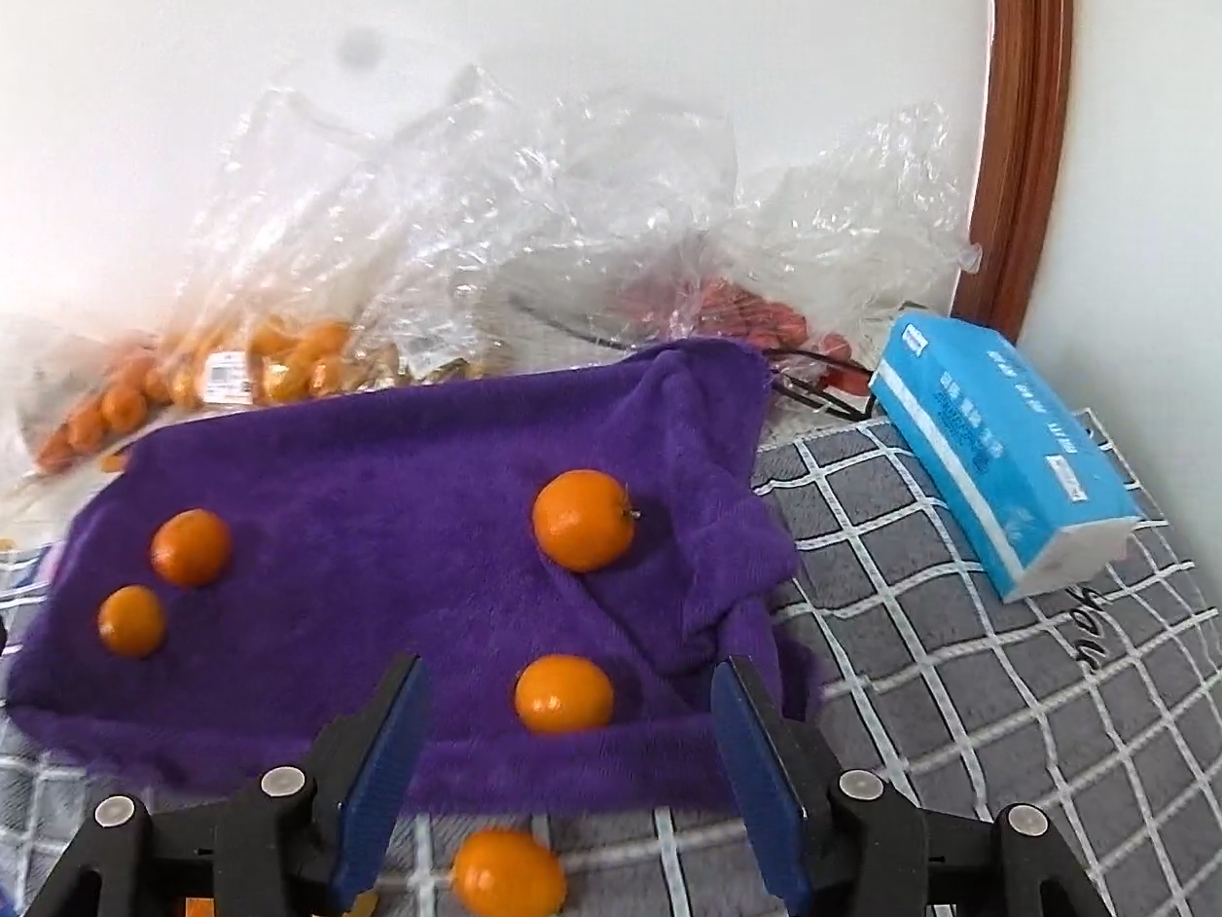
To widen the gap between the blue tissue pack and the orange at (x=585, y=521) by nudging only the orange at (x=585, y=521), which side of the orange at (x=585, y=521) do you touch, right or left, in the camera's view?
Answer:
right
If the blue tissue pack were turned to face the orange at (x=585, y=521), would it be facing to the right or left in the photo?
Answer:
left
